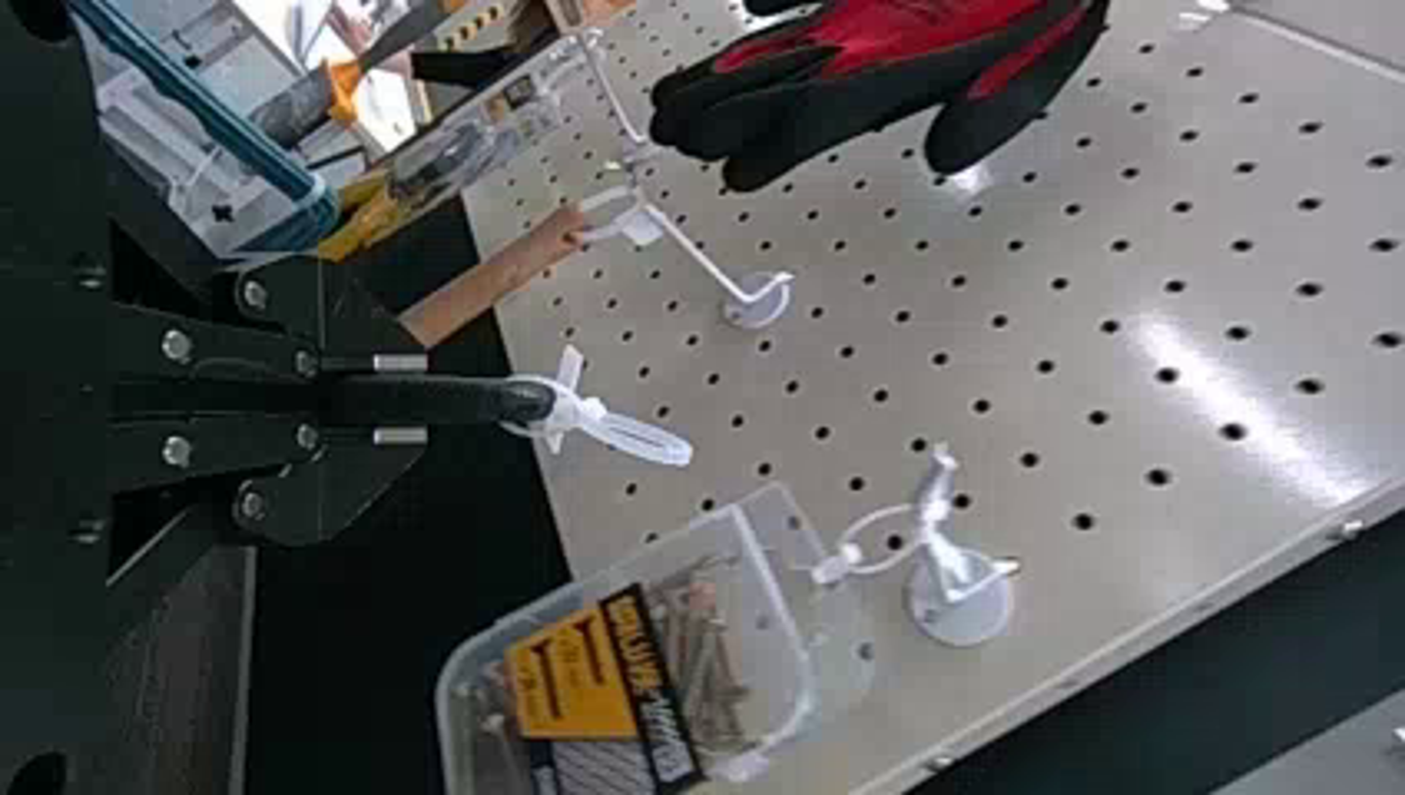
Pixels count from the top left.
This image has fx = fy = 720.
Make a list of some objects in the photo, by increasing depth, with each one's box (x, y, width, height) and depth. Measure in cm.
clear plastic container: [437, 484, 438, 311]; 18.3 cm
red black glove: [653, 0, 457, 192]; 24.6 cm
white plastic hook stand: [580, 186, 215, 145]; 35.5 cm

